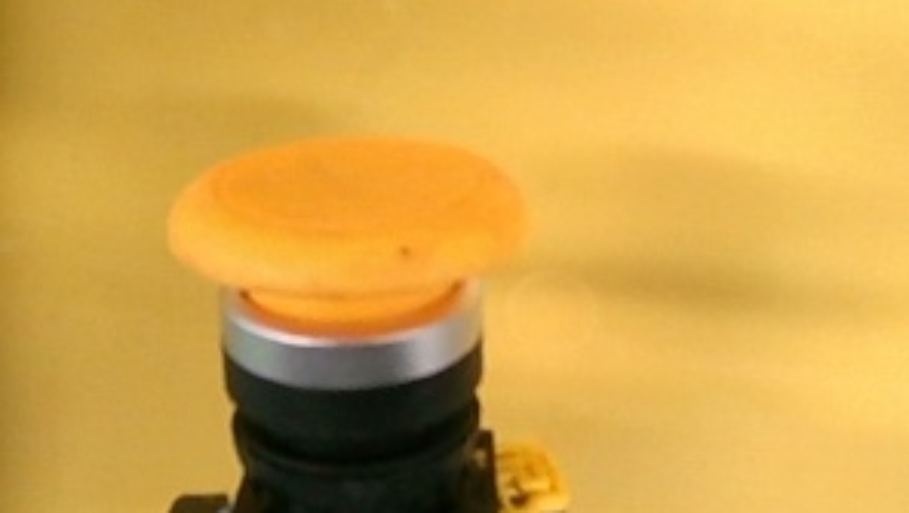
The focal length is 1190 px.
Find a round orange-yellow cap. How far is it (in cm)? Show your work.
Pixel: (354, 234)
Edge pixels: (170, 236), (523, 236)
Apparent span = 523 − 170 = 353 px
Real span ≈ 4.0 cm
Distance = focal length × real span ÷ apparent span = 1190 × 4.0 ÷ 353 = 13.5 cm
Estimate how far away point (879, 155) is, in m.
0.196
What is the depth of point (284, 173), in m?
0.145
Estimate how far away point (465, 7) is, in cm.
19.3
